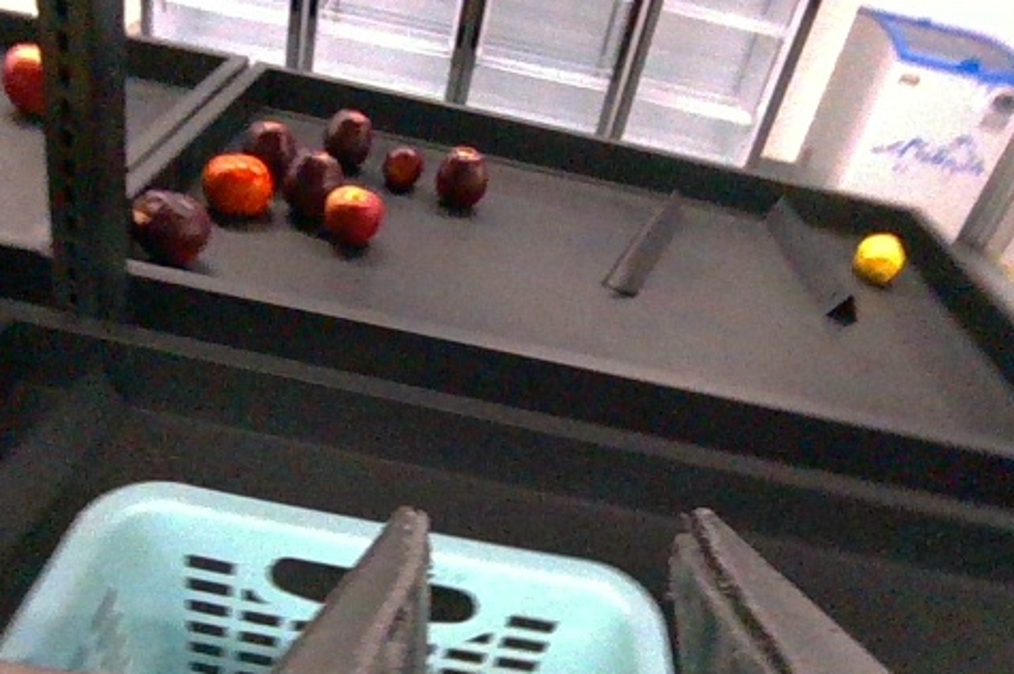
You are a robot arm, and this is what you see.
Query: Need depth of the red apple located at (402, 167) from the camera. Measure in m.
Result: It's roughly 1.265 m from the lens.
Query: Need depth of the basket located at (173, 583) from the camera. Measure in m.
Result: It's roughly 0.429 m from the lens.
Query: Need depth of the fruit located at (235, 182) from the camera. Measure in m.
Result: It's roughly 1.071 m from the lens.
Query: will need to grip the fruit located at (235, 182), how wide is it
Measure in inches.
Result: Best guess: 3.3 in.
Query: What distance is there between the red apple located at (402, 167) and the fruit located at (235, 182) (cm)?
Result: They're about 28.0 cm apart.
